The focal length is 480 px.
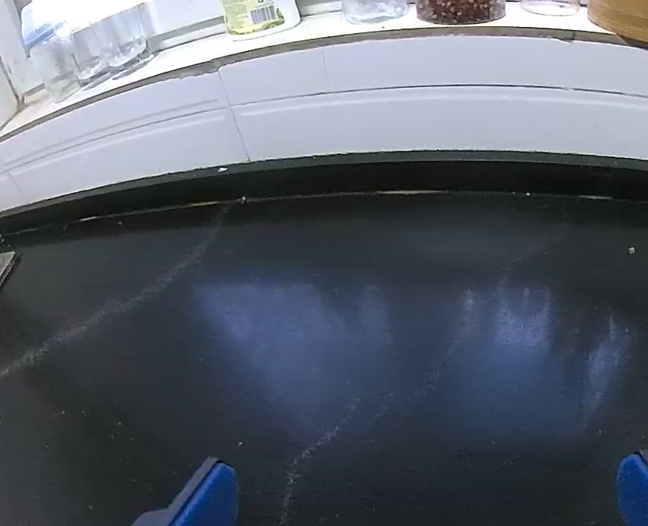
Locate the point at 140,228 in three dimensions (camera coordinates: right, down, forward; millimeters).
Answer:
(-238, -49, 580)

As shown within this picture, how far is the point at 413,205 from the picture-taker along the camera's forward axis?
47.3cm

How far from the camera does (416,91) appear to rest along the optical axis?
422 millimetres

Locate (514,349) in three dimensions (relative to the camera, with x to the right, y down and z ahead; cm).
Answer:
(14.2, 6.4, 33.2)

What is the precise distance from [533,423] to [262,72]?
39.9cm

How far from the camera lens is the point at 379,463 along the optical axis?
300mm

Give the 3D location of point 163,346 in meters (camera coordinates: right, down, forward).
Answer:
(-0.154, 0.073, 0.428)

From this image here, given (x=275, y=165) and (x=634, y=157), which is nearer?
(x=634, y=157)

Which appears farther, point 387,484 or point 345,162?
point 345,162

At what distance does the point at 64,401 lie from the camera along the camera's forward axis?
418mm

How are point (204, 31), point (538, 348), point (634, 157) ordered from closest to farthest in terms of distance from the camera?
point (538, 348) < point (634, 157) < point (204, 31)

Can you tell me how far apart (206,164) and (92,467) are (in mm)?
351

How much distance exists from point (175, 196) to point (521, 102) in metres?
0.412

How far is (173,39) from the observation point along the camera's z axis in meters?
0.525

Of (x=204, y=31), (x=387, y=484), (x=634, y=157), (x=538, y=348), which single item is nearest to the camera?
(x=387, y=484)

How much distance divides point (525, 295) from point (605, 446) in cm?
14.4

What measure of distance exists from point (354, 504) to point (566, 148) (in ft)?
1.229

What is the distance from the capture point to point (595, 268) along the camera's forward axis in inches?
14.33

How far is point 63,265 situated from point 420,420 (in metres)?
0.521

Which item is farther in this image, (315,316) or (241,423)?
(315,316)

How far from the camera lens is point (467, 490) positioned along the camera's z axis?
0.885 ft

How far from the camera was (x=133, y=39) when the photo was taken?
1.702ft

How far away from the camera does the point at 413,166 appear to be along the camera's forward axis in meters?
0.465
